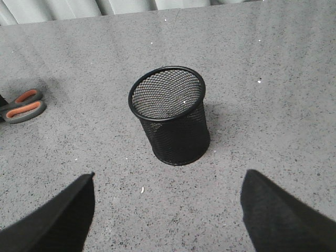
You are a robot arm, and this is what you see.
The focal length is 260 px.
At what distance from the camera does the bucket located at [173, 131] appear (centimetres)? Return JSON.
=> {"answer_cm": 28.3}
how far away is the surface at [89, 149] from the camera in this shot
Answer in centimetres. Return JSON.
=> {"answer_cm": 38.3}
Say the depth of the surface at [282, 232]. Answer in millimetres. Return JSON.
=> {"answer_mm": 80}
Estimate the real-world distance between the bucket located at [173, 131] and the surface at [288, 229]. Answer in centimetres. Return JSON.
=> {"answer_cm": 21.0}
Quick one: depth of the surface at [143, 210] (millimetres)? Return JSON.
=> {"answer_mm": 303}
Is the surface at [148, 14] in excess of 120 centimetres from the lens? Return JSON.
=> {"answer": false}
